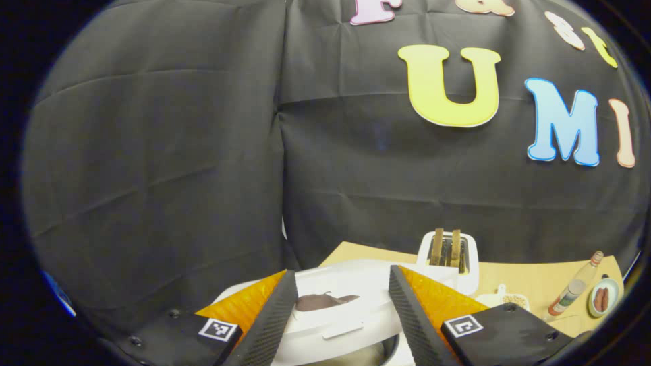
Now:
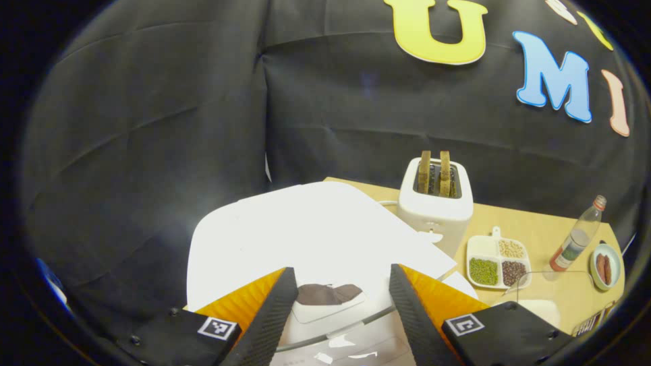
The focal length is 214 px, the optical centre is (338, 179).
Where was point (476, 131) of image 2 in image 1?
[487, 193]
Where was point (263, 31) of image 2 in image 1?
[278, 85]
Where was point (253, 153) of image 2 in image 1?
[270, 212]
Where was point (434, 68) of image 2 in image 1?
[448, 131]
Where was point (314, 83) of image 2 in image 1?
[330, 147]
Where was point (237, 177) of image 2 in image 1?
[256, 238]
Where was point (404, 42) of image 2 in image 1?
[419, 105]
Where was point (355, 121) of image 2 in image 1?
[370, 187]
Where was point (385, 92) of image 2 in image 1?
[400, 159]
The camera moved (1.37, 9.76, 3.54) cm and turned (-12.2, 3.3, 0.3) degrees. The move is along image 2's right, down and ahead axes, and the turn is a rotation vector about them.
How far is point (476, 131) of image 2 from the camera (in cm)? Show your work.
Match in image 1: (487, 193)
Lens distortion: too large to triangulate
Depth by eye ≈ 57.4 cm
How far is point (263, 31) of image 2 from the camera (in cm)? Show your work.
Match in image 1: (278, 85)
Lens distortion: too large to triangulate
Depth by eye ≈ 65.4 cm
